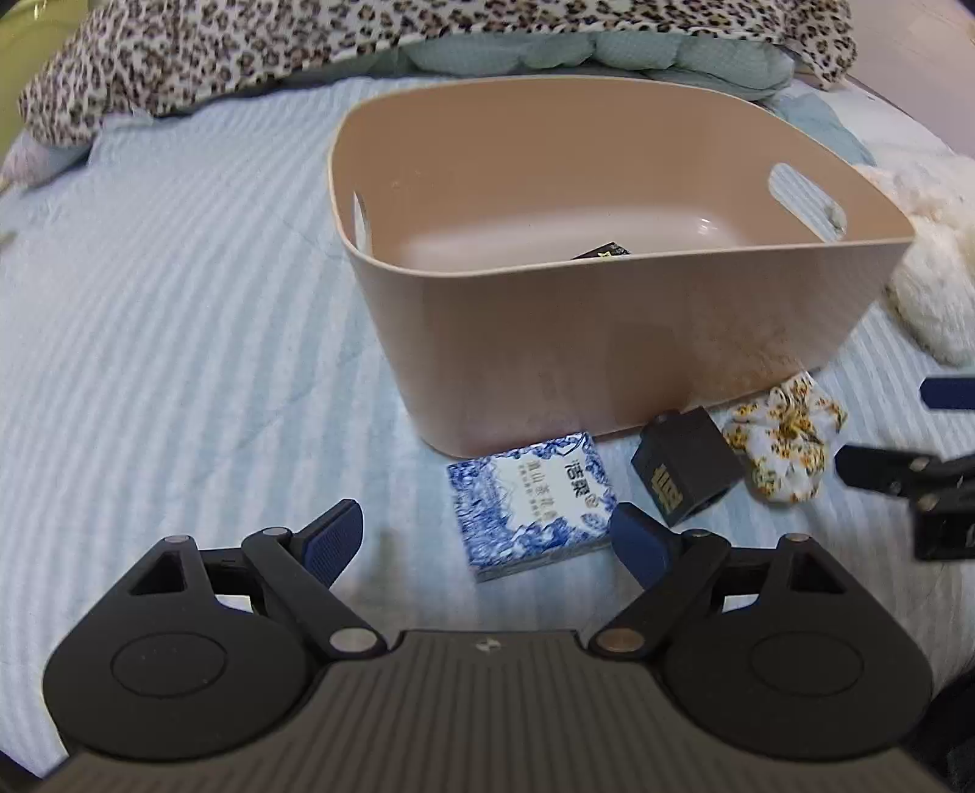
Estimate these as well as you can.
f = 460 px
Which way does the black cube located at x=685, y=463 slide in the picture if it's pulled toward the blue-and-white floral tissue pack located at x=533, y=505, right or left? left
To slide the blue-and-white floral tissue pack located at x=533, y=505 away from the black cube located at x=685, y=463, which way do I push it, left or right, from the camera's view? left
